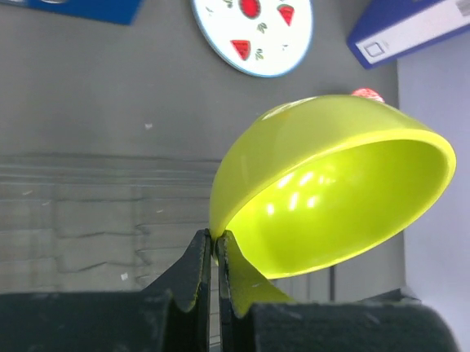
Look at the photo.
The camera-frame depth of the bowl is 7.4 in.
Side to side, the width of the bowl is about 3.5 in.
